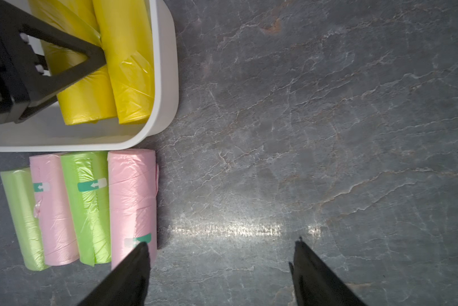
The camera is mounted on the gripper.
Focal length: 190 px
Rotate the picture 90 degrees clockwise: which edge, bottom or top, is the green roll seen at (84, 165) now closer to? top
A hand reaching in from which edge of the photo is less likely to knock the pink roll seen at (132, 167), right or left? right
Which side of the gripper, from the camera's view, would an incorrect description put the pink roll seen at (132, 167) on, left or right? right
Suppose a half-photo thumbnail must include the green roll seen at (84, 165). Which half, left or right, should it show? left
